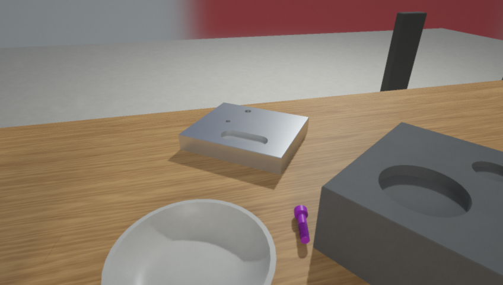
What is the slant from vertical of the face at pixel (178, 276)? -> Around 90 deg.
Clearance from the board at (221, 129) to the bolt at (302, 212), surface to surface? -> Around 4.8 cm.
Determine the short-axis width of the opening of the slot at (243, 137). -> Around 1.9 cm.
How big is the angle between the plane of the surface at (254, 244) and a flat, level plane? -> Around 45 deg.
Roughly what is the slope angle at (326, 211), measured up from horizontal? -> Around 90 deg.
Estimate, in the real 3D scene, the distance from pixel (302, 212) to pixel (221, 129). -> Around 12.3 cm.
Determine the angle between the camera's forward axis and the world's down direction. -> Around 61 deg.
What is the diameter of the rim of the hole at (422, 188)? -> Around 4.5 cm.
